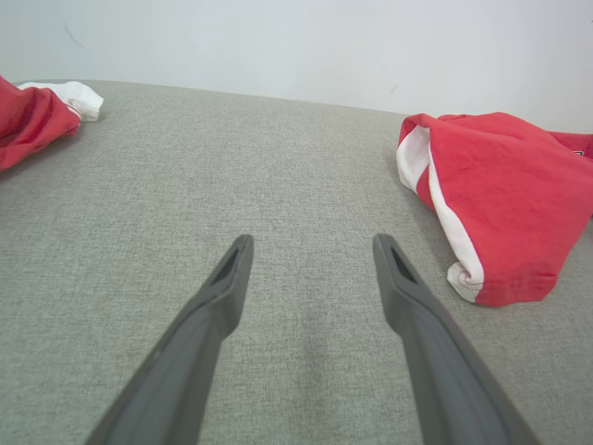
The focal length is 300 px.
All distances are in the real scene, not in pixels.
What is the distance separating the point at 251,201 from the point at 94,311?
0.11 meters

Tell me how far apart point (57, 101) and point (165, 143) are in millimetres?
82

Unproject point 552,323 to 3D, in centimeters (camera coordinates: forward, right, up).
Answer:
(18.2, 16.2, -6.4)

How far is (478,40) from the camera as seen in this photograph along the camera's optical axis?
55.6cm

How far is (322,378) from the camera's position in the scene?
5.67 inches

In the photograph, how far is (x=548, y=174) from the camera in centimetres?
20.1

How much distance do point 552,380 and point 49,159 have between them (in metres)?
0.35

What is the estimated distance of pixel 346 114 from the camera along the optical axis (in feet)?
1.25

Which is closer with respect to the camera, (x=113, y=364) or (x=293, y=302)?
(x=113, y=364)

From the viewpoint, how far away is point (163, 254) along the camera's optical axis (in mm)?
175

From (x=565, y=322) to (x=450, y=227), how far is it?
3.77 inches

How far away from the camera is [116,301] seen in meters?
0.15

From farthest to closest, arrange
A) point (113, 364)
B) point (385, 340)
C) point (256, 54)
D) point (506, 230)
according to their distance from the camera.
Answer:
point (256, 54) > point (506, 230) > point (385, 340) > point (113, 364)

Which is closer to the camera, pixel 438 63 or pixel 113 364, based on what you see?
pixel 113 364

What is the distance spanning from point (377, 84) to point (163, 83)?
15.99 inches

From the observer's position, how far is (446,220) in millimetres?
194

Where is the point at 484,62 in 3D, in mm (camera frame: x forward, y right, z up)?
(583, 382, 326)

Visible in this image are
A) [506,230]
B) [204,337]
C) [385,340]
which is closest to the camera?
[204,337]

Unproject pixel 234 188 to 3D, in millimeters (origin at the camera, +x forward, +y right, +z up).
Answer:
(222, -45, 24)

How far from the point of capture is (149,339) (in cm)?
14.5

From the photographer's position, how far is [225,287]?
82mm

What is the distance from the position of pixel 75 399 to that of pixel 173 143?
194 mm
